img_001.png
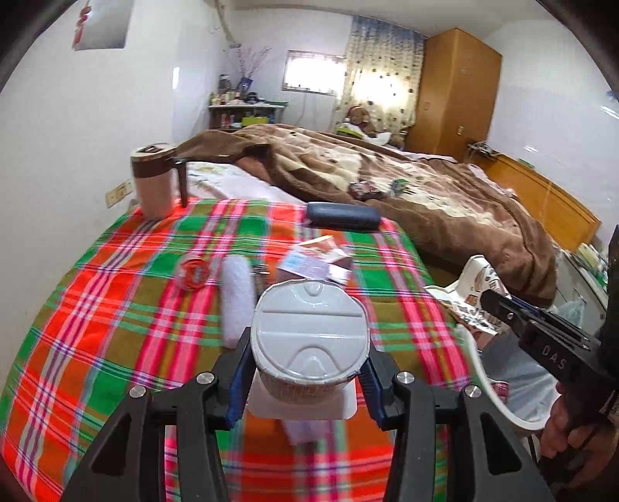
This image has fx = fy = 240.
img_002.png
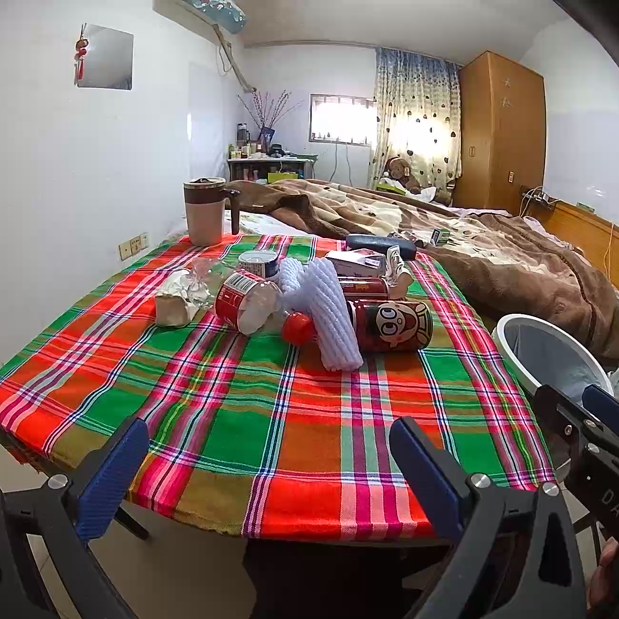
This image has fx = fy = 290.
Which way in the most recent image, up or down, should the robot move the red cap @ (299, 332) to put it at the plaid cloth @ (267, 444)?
down
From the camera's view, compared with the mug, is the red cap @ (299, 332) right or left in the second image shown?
right
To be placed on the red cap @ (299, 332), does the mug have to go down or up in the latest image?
down
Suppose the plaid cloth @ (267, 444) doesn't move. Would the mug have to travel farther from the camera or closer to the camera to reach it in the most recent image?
closer
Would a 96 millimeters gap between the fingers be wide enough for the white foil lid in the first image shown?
Yes.
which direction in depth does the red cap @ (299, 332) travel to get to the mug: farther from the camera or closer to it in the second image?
farther
